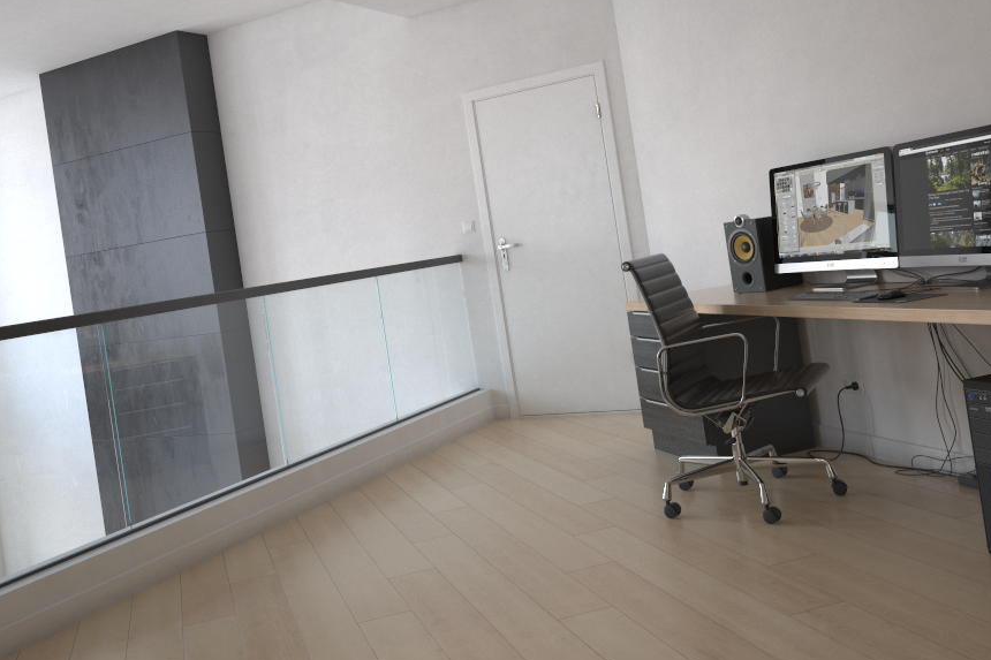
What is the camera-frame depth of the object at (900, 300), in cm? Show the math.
Edge pixels: (854, 302), (947, 295)
Physical span parallel to the image plane ~ 31.7 cm
Span in pixels = sqrt((947 - 854)**2 + (302 - 295)**2) = 93 px
Focal length ~ 1020 px
Depth = focal length * physical span / span in pixels = 1020 * 31.7 / 93 = 347.7 cm
